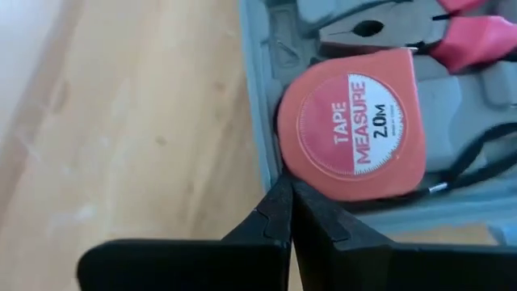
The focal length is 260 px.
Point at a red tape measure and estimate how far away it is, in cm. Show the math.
Location: (355, 121)
Edges: (339, 58), (360, 200)
Size in pixels = √((360 - 339)² + (200 - 58)²) = 144 px
True size ≈ 5.6 cm
Depth = focal length × true size / size in pixels = 260 × 5.6 / 144 = 10.1 cm
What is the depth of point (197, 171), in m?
0.129
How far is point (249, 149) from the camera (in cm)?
12.9
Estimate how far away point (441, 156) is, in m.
0.112
